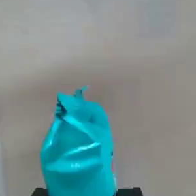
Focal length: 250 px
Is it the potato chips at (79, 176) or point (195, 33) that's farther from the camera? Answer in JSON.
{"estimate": "point (195, 33)"}

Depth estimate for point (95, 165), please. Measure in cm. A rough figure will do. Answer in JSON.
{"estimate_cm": 11}

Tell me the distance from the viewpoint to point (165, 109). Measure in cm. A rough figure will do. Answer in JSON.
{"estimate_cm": 29}

